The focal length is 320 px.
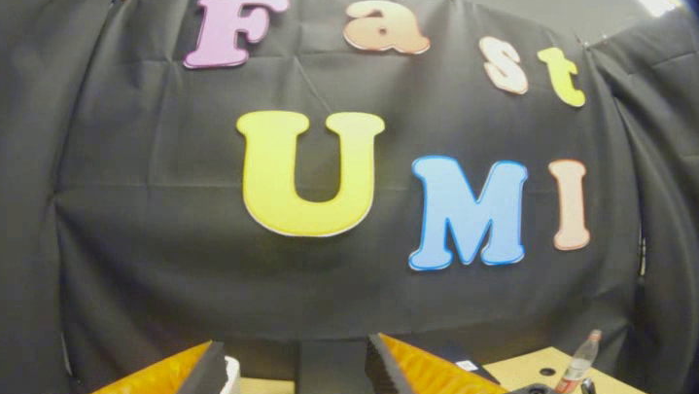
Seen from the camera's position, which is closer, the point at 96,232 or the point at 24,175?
the point at 24,175

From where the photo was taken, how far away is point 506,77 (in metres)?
0.856

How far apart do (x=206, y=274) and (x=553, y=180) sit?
3.457ft

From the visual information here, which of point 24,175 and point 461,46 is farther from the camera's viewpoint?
point 461,46

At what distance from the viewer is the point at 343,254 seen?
71.2 centimetres

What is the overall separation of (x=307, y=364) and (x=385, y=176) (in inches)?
19.94

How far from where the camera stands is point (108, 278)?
0.592m

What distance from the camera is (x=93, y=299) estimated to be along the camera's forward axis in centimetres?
56.6

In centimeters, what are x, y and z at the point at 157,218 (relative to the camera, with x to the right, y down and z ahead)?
(-44.9, 5.7, 63.2)

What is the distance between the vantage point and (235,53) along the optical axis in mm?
739

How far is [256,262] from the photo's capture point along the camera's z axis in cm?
67.3

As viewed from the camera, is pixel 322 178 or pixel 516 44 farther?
pixel 516 44

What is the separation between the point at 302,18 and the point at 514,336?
1.242 meters

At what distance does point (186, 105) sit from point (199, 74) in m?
0.113

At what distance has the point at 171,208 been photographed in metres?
0.644

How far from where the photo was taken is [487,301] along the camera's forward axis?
0.764 m

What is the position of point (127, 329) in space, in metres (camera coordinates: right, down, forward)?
(-0.568, 0.407, 0.598)

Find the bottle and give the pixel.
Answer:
[578, 364]
